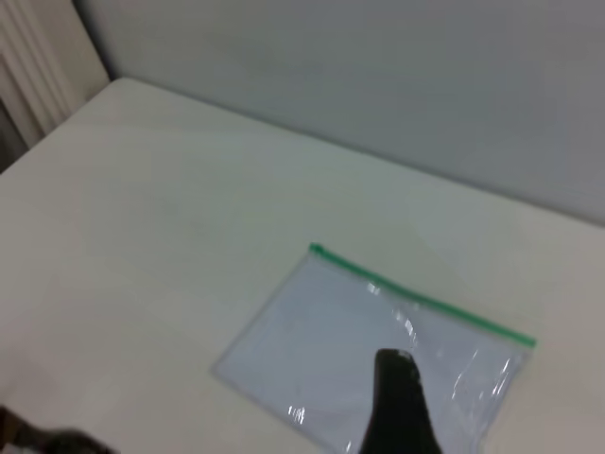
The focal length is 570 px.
**Question:** Please report the distance between the lens and the spot at pixel column 192, row 64. (in mm) Reply in plain English.
**Answer:** Close to 980mm.

**Question:** The spot at pixel column 123, row 80 nearer to the lens than the spot at pixel column 575, row 352? True or false?
**Answer:** false

**Question:** Depth-wise, the spot at pixel column 199, row 169 or the spot at pixel column 437, row 368: which comes first? Reply in plain English.
**Answer:** The spot at pixel column 437, row 368, I think.

**Question:** From the spot at pixel column 192, row 64, how far is the spot at pixel column 123, row 80, in mm? Reply in plain English.
**Answer:** Best guess: 194mm.

**Question:** From the camera, how far is the spot at pixel column 493, row 133, in mm? Reply in plain English.
**Answer:** 752mm or so.

**Question:** Depth to the spot at pixel column 248, row 354, please. (in mm) Reply in plain English.
**Answer:** Its depth is about 712mm.

